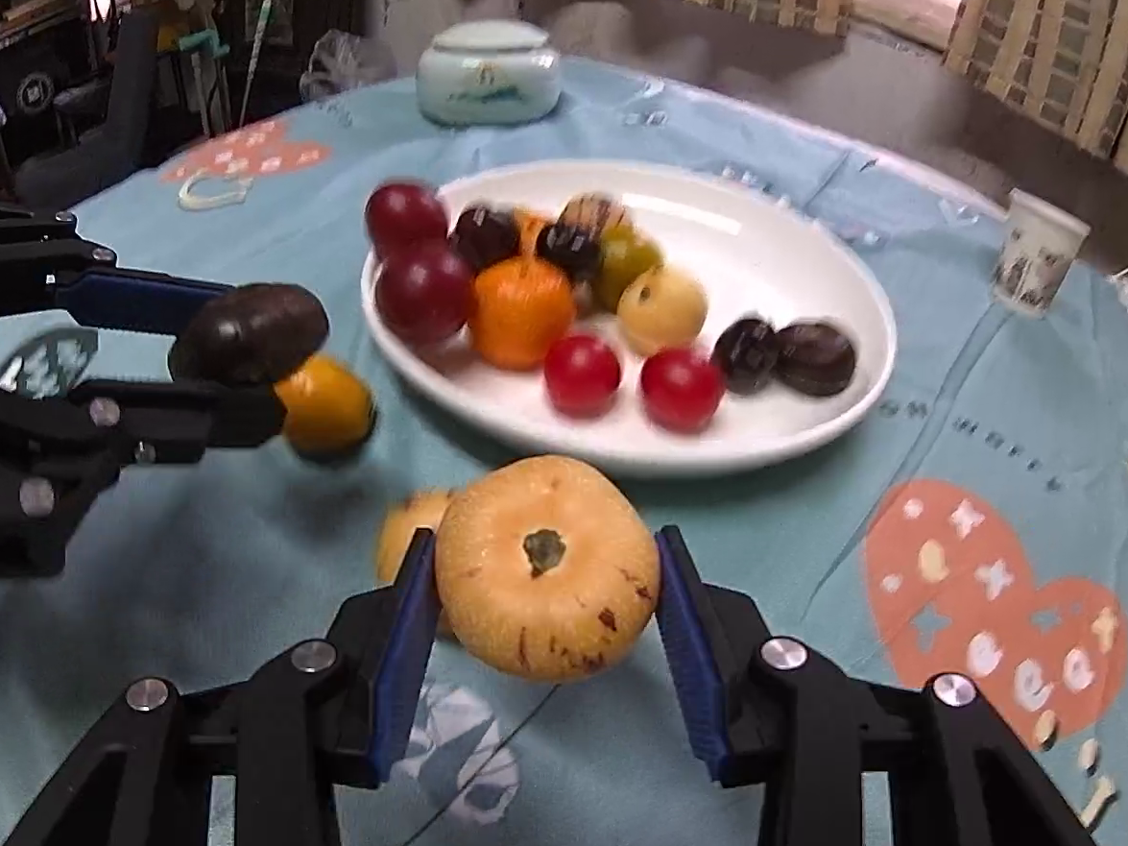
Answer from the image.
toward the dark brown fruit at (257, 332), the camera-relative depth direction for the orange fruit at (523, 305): closer
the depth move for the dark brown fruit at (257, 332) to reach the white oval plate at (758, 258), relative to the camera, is farther
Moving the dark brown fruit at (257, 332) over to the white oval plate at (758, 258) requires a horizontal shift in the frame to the right.
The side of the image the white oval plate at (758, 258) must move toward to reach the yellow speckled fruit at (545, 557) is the left.
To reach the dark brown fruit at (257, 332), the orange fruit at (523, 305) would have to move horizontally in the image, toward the left.
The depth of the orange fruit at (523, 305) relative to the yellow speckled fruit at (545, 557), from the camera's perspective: farther.
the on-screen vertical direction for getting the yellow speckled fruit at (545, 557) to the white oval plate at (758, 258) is up
